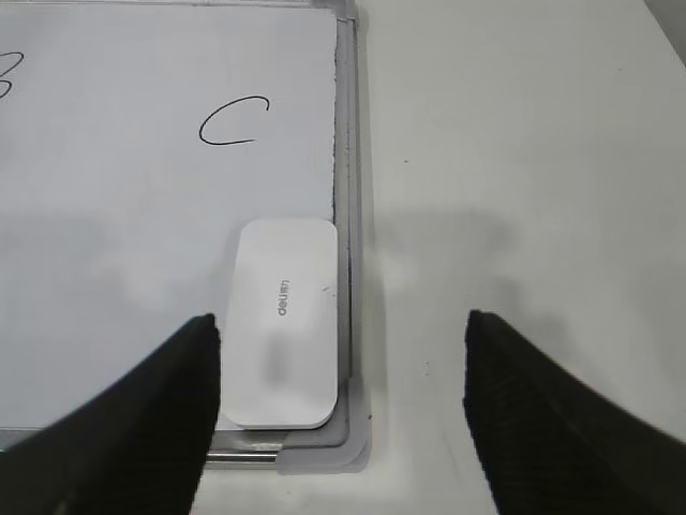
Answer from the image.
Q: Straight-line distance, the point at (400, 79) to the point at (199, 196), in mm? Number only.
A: 213
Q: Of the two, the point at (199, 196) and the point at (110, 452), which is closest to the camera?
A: point at (110, 452)
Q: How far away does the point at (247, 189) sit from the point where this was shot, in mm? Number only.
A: 388
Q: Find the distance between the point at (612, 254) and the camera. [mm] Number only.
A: 369
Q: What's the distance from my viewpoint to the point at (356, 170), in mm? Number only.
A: 399
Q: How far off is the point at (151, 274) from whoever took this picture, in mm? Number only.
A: 345
